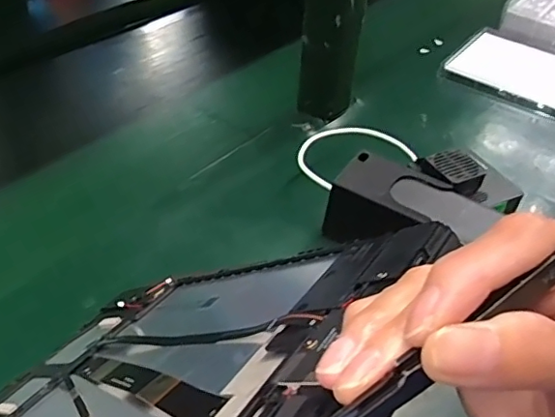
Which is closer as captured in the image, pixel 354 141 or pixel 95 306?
pixel 95 306

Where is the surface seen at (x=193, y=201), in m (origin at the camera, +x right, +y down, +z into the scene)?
(-0.071, -0.005, 0.472)

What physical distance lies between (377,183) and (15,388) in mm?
283

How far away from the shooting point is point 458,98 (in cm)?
68.6

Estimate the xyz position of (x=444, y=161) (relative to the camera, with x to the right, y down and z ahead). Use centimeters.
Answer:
(14.5, -4.1, 48.2)

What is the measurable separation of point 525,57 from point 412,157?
1.245 ft

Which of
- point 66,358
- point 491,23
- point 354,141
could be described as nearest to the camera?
point 66,358

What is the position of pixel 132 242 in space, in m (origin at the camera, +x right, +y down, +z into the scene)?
(-0.115, 0.027, 0.440)

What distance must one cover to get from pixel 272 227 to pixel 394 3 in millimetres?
570

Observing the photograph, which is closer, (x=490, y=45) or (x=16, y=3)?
(x=490, y=45)

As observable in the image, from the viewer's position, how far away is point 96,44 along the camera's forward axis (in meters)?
1.17

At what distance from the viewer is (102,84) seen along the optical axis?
122.8cm

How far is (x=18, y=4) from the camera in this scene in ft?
3.48

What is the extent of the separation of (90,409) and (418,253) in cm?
14.4

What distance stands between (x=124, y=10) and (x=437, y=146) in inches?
29.31

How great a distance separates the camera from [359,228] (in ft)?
1.44

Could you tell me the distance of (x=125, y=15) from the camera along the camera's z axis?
3.564ft

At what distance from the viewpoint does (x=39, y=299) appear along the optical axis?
40.5 cm

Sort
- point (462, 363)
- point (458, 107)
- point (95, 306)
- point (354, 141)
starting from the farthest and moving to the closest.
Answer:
point (458, 107) > point (354, 141) > point (95, 306) > point (462, 363)

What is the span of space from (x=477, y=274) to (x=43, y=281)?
38.1 centimetres

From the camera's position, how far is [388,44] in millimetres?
910

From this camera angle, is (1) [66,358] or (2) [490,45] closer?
(1) [66,358]

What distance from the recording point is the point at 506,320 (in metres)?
0.12
